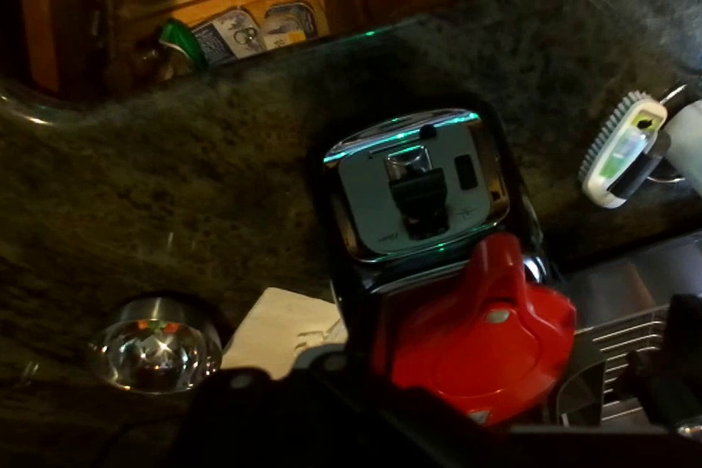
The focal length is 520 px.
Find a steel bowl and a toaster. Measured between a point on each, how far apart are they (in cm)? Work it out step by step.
Steel bowl: pixel (156, 310), depth ≈ 51.1 cm
Toaster: pixel (412, 191), depth ≈ 33.6 cm
Offset across the image ≈ 27.2 cm
Depth offset = 51.1 − 33.6 = 17.5 cm
Straight-line distance = √(offset across the image² + depth offset²) = √(27.2² + 17.5²) = 32.3 cm
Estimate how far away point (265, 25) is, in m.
0.757
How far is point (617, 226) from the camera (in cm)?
60.1
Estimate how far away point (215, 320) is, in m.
0.579
